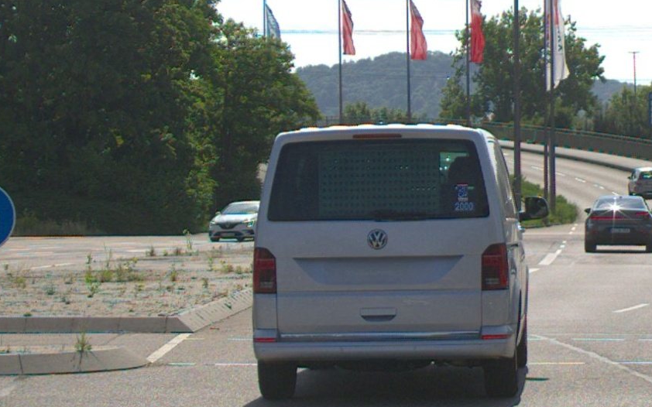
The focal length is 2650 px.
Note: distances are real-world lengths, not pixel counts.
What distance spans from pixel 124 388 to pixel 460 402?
10.0ft

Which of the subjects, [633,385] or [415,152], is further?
[633,385]

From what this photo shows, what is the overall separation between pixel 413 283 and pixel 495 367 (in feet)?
3.03

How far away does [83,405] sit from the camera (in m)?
18.4

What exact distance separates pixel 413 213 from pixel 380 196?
26 cm

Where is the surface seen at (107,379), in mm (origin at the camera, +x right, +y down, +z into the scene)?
(-1730, 1384, 21042)

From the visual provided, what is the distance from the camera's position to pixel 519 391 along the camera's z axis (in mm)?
18067

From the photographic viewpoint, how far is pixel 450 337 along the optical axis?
17.5 metres

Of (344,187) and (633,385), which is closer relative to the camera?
(344,187)

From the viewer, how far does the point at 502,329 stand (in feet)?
57.6

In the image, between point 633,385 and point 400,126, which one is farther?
point 633,385

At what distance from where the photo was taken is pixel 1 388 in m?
20.1

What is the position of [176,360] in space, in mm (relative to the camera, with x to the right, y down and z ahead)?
(-1298, 1358, 23071)

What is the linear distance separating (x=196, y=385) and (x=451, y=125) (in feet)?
12.2

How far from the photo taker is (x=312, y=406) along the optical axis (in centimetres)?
1826

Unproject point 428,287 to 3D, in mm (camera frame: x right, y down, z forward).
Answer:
(677, 554, 17563)

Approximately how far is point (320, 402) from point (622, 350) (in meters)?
6.43

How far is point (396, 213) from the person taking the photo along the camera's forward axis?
17.6 meters

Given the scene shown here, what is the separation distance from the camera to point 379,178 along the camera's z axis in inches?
697

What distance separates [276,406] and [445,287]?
1.55 meters

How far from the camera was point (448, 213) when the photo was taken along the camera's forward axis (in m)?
17.5
